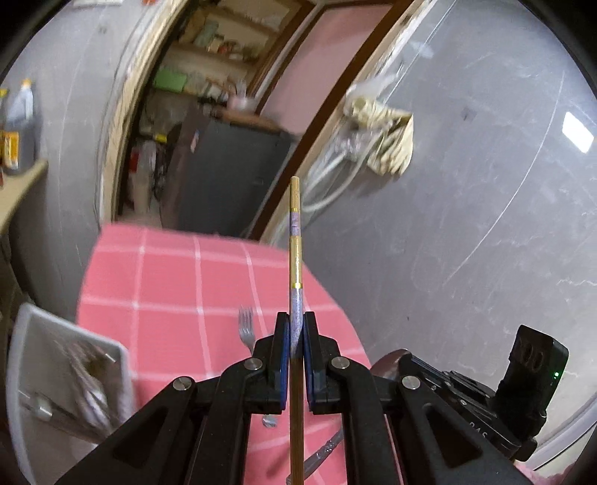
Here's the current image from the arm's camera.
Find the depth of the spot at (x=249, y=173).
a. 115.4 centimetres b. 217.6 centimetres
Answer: a
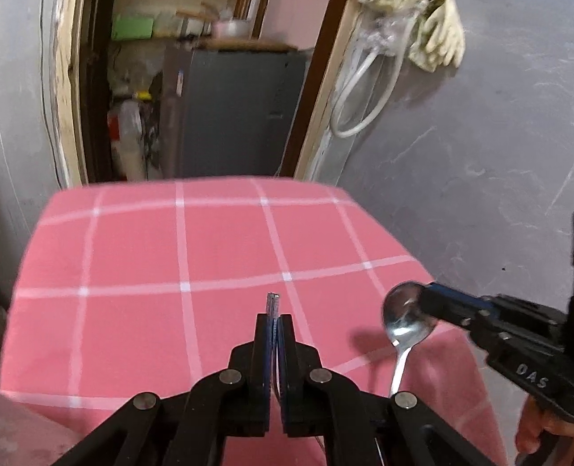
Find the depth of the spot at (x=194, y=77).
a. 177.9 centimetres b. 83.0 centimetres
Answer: b
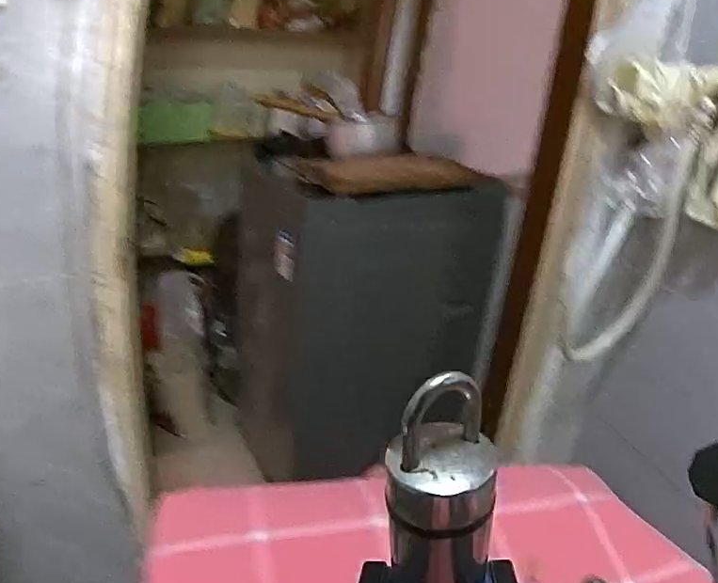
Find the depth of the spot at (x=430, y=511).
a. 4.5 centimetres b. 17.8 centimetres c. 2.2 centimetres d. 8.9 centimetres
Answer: d
